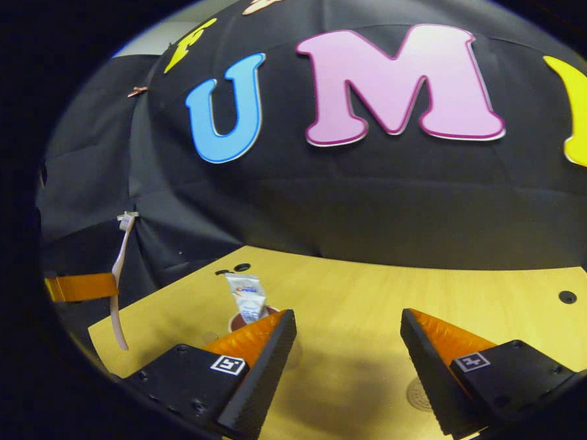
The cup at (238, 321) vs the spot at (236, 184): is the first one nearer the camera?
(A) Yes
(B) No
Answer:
(A) Yes
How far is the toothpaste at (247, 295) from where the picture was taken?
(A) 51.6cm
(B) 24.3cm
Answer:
(B) 24.3cm
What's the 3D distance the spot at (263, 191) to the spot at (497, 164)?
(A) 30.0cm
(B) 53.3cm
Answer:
(B) 53.3cm
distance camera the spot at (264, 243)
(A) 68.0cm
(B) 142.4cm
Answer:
(A) 68.0cm
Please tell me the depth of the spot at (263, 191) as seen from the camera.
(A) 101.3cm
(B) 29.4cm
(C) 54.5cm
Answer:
(C) 54.5cm
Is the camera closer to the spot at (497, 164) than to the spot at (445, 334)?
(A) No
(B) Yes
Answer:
(A) No
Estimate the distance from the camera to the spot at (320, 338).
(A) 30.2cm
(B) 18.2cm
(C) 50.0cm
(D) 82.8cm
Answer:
(A) 30.2cm
